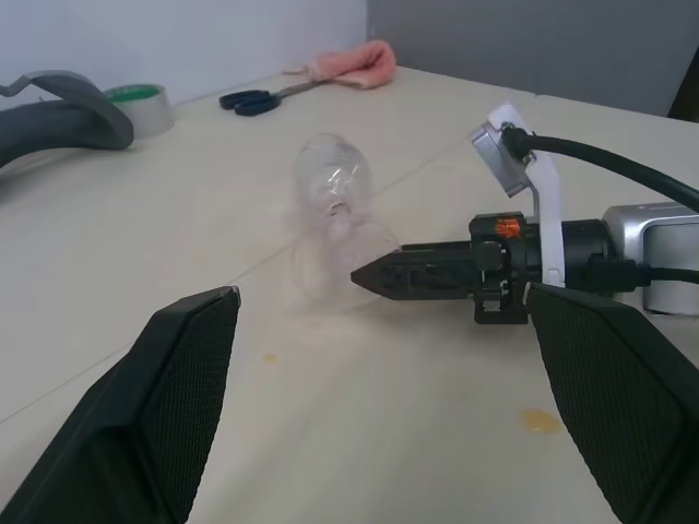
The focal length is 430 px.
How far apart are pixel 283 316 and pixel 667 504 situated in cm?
24.1

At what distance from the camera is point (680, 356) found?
0.065m

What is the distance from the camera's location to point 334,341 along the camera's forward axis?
266mm

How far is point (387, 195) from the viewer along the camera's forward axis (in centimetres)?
39.3

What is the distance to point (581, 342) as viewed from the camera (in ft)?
0.262

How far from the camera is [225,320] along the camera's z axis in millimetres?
92

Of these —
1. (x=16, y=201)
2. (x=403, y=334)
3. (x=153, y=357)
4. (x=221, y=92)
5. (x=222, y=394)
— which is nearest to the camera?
(x=153, y=357)

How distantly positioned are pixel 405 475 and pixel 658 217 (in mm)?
164

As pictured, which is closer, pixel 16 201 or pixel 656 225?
pixel 656 225

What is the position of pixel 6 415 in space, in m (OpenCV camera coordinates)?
(-0.187, 0.081, 0.232)

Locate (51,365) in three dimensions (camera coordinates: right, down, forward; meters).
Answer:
(-0.180, 0.060, 0.257)

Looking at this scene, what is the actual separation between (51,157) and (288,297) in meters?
0.390

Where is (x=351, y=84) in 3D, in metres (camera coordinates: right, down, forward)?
(0.003, -0.298, 0.699)

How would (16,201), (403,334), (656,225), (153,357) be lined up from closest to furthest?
(153,357), (656,225), (403,334), (16,201)

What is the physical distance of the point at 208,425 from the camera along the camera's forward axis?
80 millimetres

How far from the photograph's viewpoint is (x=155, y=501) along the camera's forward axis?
62 mm

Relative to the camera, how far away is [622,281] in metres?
0.193

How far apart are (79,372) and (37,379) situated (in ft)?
0.076

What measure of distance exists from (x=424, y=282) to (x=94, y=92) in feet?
1.400

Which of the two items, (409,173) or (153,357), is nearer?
(153,357)

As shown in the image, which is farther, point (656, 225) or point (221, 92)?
point (221, 92)

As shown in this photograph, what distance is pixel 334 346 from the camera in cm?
26.3

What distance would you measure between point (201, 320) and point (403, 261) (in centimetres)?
16.7
